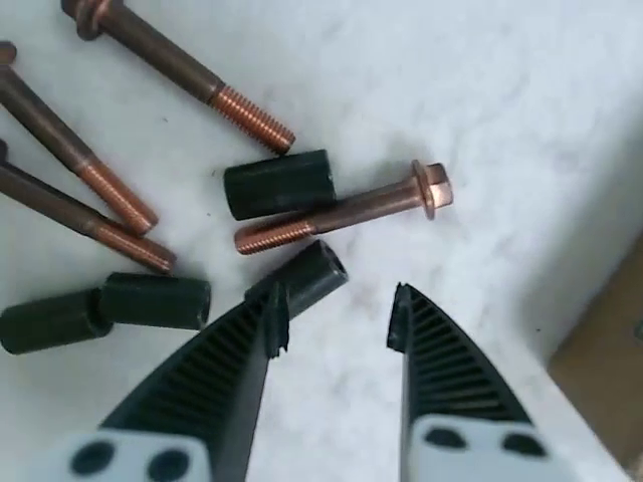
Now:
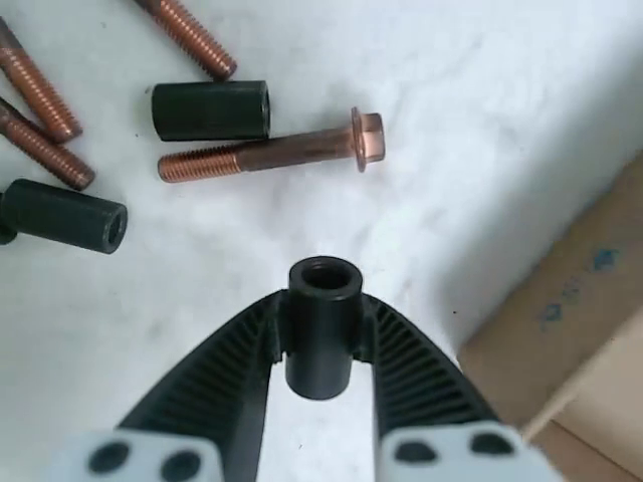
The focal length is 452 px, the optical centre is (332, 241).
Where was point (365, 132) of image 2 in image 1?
[431, 184]
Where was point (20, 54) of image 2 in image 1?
[95, 162]
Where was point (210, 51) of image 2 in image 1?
[270, 130]
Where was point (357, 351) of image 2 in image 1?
on the gripper
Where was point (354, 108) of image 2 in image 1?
[415, 161]
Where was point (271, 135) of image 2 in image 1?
[337, 197]
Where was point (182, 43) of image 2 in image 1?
[242, 127]
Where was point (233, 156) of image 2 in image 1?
[304, 222]
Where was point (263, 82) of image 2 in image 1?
[324, 151]
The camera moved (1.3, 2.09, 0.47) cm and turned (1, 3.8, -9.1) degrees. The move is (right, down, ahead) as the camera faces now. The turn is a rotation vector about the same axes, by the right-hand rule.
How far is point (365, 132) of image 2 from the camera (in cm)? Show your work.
Match in image 1: (431, 184)
Lens distortion: small
Corrected for the turn = (431, 184) rotated by (-1, -3.8, 9.1) degrees = (407, 206)
Shift in y = 206 - 132 = 74 px
Pixels from centre = 206 - 241 = -35 px
Depth = (focal length * move down - pixels from centre * move ahead) / shift = (452 * 2.09 - (-35) * 0.47) / 74 = (944.68 - (-16.45)) / 74 = 961.13 / 74 = 13.0 cm
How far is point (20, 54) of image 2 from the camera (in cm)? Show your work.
Match in image 1: (95, 162)
Lens distortion: small
Corrected for the turn = (95, 162) rotated by (-1, -3.8, 9.1) degrees = (72, 127)
Shift in y = 127 - 54 = 73 px
Pixels from centre = 127 - 241 = -114 px
Depth = (focal length * move down - pixels from centre * move ahead) / shift = (452 * 2.09 - (-114) * 0.47) / 73 = (944.68 - (-53.58)) / 73 = 998.26 / 73 = 13.7 cm
